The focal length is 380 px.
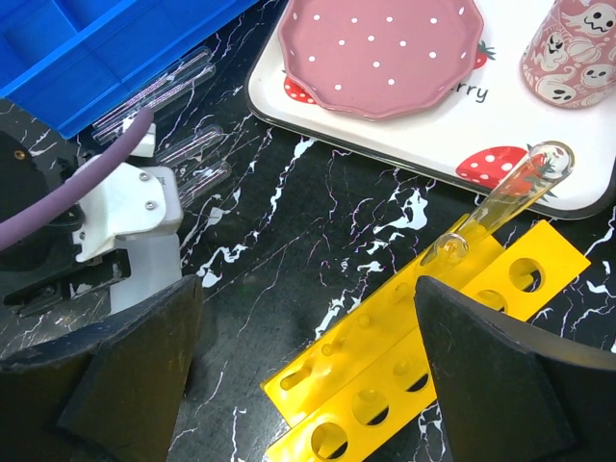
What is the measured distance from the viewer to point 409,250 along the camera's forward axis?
0.34 m

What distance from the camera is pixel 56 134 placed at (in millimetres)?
412

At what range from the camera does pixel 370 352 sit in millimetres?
304

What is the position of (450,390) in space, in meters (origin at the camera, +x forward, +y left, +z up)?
(0.111, -0.041, -0.046)

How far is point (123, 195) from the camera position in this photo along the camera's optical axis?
0.22 meters

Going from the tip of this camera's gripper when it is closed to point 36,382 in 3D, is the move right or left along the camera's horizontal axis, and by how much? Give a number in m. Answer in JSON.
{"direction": "left", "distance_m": 0.043}

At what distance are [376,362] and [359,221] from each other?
148 mm

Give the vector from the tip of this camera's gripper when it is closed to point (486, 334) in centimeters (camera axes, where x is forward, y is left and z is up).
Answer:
(-6.2, -4.3, -0.4)

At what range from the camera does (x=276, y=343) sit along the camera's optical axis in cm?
33.1

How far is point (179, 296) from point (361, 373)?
5.79 inches

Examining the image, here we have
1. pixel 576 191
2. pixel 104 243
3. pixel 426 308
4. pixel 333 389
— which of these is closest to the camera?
pixel 426 308

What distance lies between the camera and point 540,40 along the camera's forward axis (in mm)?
319

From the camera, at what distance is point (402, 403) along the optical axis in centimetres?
22.4

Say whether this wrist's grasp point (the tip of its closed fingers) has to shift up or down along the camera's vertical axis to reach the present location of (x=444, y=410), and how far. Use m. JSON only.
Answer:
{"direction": "down", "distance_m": 0.035}

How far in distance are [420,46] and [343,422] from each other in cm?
34.5

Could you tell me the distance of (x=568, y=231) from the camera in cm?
32.6

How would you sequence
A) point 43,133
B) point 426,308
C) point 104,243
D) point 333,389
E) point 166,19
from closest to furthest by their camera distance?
1. point 426,308
2. point 104,243
3. point 333,389
4. point 166,19
5. point 43,133

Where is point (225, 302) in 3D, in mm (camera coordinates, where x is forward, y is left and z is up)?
(345, 79, -62)

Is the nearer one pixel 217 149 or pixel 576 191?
pixel 576 191

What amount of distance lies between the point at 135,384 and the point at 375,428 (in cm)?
17.2

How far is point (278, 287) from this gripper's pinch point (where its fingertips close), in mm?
198

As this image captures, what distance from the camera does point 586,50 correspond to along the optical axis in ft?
0.93

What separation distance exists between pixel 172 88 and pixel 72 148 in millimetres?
127

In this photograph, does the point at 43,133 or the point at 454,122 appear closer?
the point at 454,122

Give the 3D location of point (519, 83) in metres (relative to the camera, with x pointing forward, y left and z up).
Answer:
(0.361, -0.201, 0.147)

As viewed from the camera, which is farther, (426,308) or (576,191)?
(576,191)

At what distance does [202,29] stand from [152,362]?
40.6 centimetres
